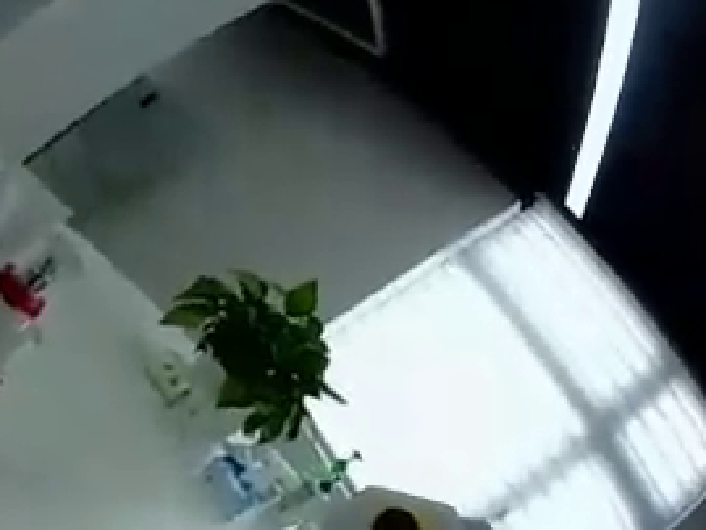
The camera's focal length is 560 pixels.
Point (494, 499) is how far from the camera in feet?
Roughly 7.5 feet.

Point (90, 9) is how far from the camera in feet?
Roughly 7.6 feet.

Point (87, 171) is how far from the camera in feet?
Roughly 10.8 feet.

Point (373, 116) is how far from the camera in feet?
Roughly 10.8 feet.

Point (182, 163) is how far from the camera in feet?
Roughly 10.6 feet.

